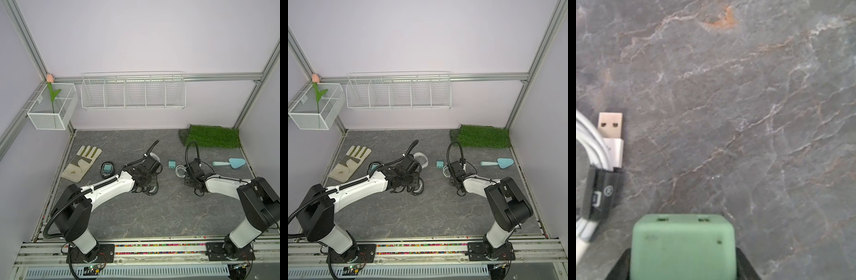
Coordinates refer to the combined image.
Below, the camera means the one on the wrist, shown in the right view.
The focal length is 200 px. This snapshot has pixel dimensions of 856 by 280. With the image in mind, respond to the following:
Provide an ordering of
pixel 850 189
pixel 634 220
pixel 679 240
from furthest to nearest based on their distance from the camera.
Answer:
pixel 850 189 > pixel 634 220 > pixel 679 240

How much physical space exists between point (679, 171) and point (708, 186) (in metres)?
0.017

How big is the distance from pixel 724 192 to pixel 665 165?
1.30 inches

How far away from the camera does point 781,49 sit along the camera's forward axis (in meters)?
0.123

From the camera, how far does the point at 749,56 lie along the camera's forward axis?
0.119 m

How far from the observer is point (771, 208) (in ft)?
0.355

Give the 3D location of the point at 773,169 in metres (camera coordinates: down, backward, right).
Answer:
(0.014, -0.112, 0.028)

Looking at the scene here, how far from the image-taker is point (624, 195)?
96 millimetres

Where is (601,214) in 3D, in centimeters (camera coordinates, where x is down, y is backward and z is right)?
(3.1, -8.2, -5.2)

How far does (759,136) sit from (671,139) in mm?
47

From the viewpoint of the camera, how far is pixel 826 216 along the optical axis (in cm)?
11.2

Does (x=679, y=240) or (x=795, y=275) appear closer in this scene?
(x=679, y=240)

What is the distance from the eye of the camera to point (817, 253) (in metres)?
0.109

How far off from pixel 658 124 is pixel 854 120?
10.4 centimetres

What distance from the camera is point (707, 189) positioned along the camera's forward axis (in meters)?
0.104

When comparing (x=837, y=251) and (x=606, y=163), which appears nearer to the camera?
(x=606, y=163)

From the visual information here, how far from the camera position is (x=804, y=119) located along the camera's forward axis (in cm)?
11.9
